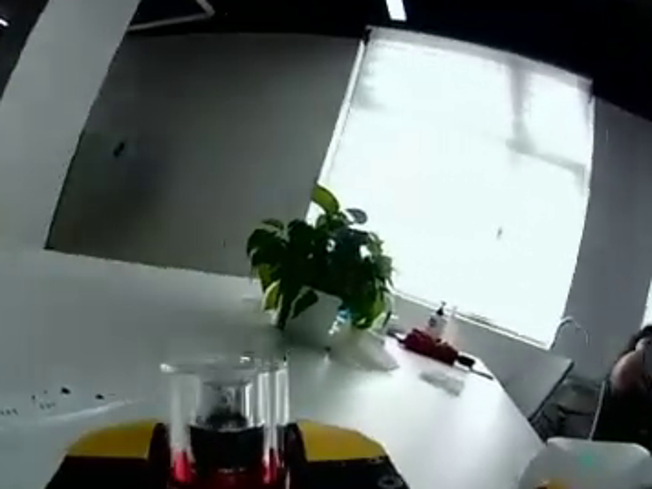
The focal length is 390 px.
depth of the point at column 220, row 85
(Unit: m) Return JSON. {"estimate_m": 2.89}
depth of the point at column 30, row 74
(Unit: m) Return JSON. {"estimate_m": 1.78}
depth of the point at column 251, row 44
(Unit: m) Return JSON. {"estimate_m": 2.87}
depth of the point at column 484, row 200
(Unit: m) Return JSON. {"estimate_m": 2.32}
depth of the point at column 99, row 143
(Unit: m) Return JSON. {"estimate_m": 3.12}
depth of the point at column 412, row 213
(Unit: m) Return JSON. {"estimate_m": 2.44}
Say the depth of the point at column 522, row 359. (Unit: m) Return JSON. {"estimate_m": 2.06}
